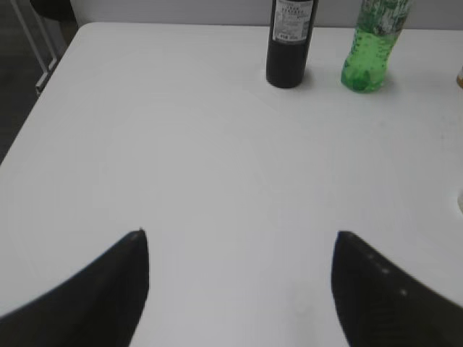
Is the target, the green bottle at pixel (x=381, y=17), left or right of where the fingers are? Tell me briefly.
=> right
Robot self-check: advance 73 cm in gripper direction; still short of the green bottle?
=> No.
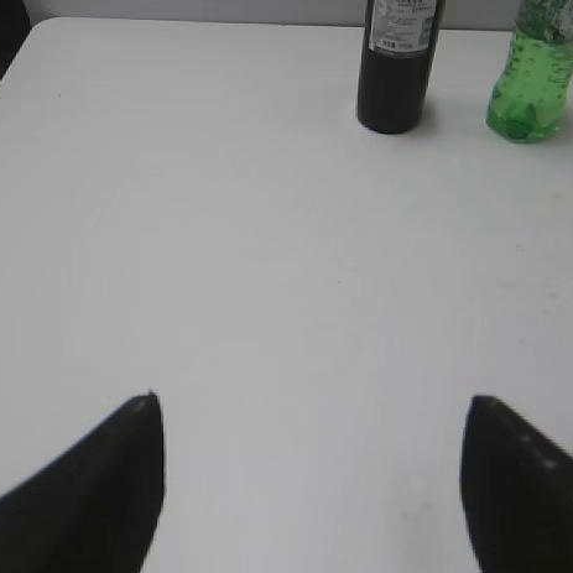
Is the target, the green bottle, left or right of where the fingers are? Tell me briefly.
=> right
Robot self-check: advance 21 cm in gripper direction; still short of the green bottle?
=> Yes.
